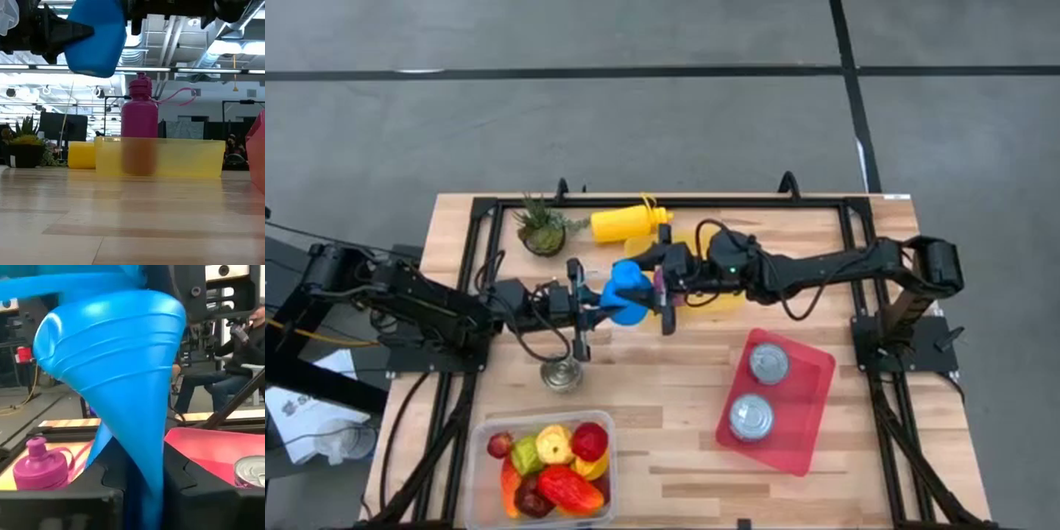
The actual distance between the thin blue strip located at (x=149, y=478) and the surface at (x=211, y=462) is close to 48.2 cm.
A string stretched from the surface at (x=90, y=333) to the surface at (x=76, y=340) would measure 0.5 cm.
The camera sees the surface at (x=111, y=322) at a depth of 7.5 cm.
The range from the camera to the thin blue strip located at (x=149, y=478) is 7.5 cm.
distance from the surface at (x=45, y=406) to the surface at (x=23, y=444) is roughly 347.5 cm
